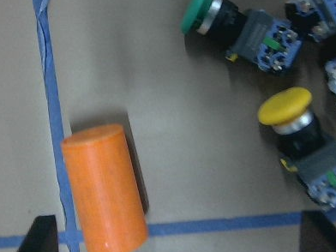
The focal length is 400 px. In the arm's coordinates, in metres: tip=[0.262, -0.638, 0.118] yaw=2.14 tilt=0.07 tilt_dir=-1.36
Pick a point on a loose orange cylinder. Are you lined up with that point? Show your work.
Loose orange cylinder: at (103, 190)
Spot straight below the gripper: (174, 144)
Error right in the picture ≈ -0.048 m
Error up in the picture ≈ -0.026 m
Picture right, in the arm's axes = (cos(yaw), sin(yaw)) = (cos(2.14), sin(2.14)) = (-0.539, 0.842)
Picture up, in the arm's axes = (-sin(yaw), cos(yaw)) = (-0.842, -0.539)
Move = error right × picture right + error up × picture up = -0.048 × (-0.539, 0.842) + (-0.026) × (-0.842, -0.539) = (0.048, -0.026) m
New position = tip + move = (0.262, -0.638) + (0.048, -0.026) = (0.310, -0.664) m
Length of the move = √(0.048² + (-0.026)²) = 0.055 m
Lined up (within 0.02 m)? 0.055 ≥ 0.02, so no
